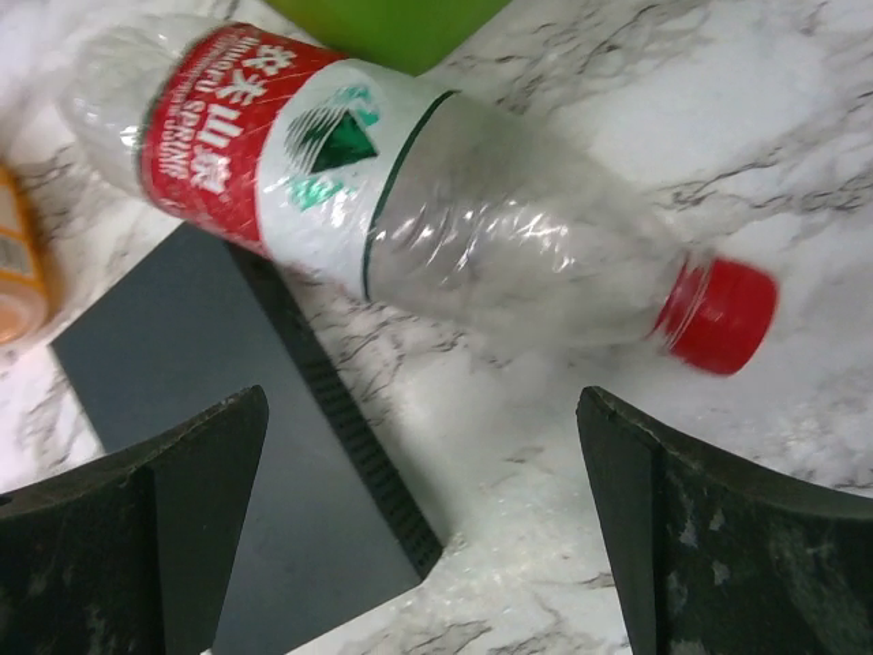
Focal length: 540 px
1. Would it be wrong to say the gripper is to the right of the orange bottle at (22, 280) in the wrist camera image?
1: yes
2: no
2
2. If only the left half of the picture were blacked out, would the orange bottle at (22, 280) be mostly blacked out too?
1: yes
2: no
1
